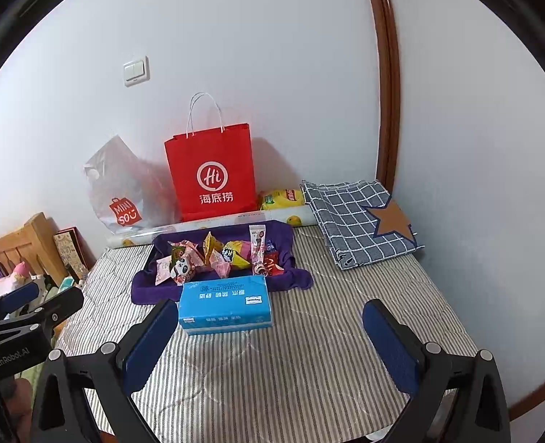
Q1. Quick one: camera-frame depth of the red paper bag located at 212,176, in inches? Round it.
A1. 23 in, roughly.

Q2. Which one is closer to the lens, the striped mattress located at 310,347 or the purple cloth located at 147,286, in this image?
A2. It's the striped mattress.

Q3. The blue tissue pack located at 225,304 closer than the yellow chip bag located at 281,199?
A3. yes

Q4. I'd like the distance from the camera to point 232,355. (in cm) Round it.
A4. I'd estimate 31 cm.

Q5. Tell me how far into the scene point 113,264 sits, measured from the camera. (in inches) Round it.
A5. It's 21 in away.

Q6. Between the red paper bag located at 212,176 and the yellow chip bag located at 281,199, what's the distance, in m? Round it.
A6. Approximately 0.22 m.

